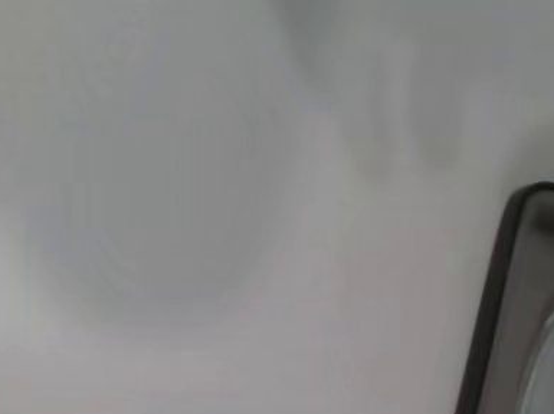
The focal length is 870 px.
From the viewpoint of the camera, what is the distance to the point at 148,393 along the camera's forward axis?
0.841 ft

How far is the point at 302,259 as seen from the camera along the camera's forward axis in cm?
26.1

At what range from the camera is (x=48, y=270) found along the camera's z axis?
255 mm

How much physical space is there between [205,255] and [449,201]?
0.08 m

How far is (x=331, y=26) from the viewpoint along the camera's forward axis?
264mm

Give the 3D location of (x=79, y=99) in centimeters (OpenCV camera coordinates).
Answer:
(-5.7, -3.1, 25.8)

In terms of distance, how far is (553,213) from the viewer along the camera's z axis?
262mm

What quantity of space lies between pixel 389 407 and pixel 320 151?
80mm

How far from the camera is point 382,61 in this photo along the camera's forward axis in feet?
0.87

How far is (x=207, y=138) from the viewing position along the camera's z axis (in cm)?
26.0

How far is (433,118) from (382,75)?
2.1cm

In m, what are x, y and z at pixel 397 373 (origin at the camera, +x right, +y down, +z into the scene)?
(0.036, 0.050, 0.262)

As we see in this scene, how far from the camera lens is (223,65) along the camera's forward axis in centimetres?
26.1

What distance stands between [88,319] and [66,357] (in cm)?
1.2

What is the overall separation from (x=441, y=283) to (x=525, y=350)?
3.3cm

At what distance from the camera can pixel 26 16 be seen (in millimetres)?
258

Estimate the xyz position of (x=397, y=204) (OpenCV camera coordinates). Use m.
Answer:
(0.037, -0.001, 0.264)

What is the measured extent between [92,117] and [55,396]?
8.1cm
